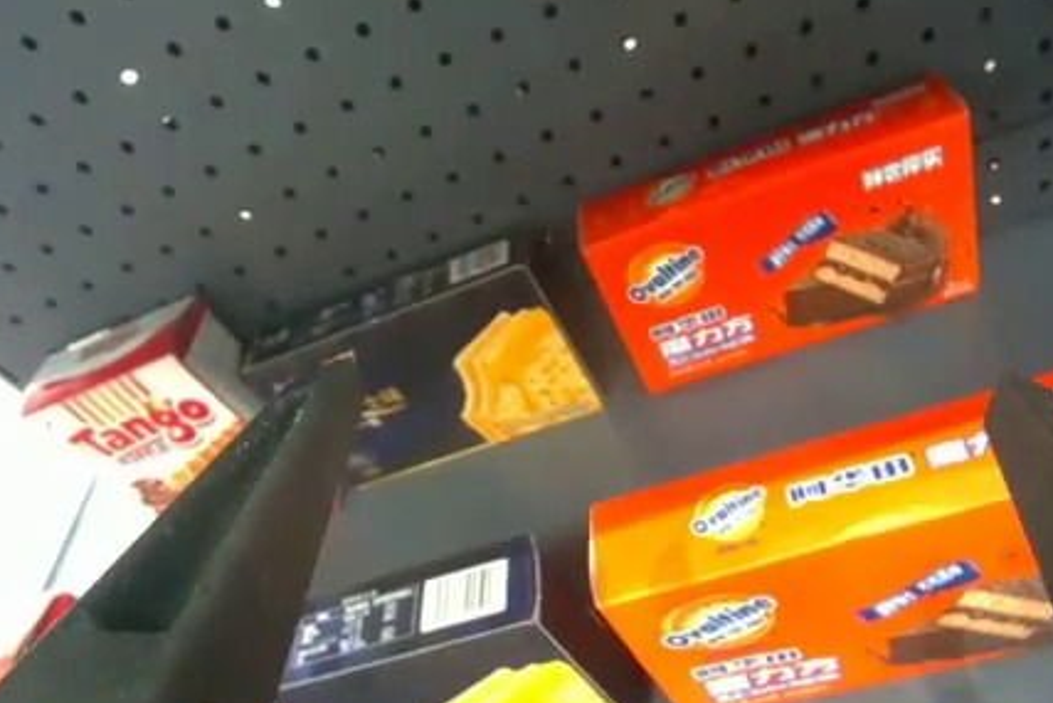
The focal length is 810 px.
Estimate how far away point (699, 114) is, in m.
0.377
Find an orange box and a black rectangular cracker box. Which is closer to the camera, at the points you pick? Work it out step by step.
Orange box: at (787, 245), depth ≈ 38.2 cm
Black rectangular cracker box: at (464, 679), depth ≈ 26.8 cm
Depths: 26.8 < 38.2
Closer: black rectangular cracker box
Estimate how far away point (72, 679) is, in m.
0.072
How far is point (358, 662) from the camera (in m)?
0.262
